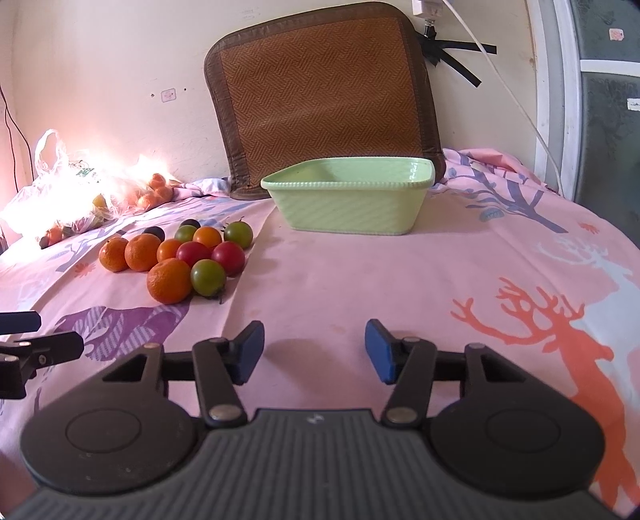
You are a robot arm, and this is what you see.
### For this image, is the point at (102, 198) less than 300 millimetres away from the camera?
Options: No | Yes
No

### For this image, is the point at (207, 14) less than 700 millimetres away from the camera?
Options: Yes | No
Yes

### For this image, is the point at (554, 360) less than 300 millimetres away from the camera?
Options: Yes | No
Yes

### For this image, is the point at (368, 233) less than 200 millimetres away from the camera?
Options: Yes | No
No

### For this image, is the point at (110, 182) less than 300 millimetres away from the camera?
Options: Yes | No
No

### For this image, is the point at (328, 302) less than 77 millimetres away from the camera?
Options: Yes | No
No

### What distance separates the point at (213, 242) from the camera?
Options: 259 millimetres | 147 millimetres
259 millimetres

